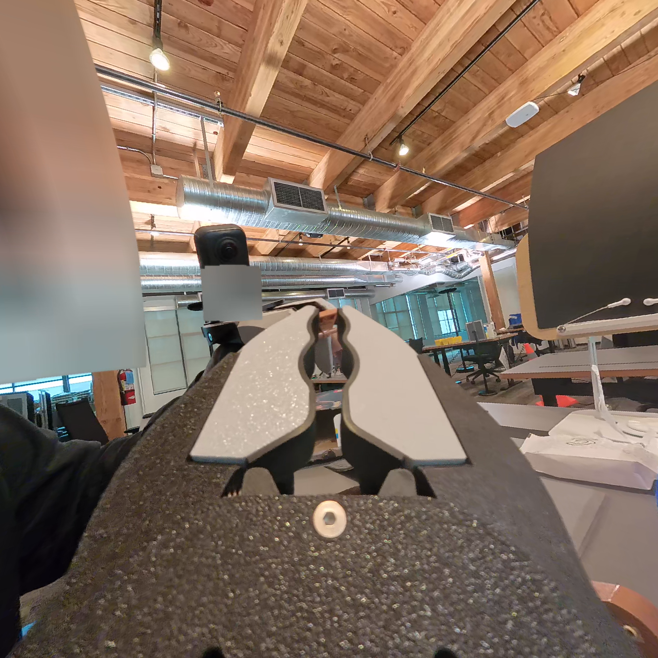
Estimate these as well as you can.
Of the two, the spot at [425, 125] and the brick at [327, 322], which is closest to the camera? The brick at [327, 322].
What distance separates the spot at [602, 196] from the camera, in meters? 0.487 m.
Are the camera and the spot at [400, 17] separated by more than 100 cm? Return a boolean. True
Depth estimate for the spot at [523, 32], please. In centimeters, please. 241.0 cm.
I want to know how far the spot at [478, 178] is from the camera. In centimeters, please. 434.4 cm.
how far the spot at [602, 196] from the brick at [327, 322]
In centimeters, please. 64.8 cm.
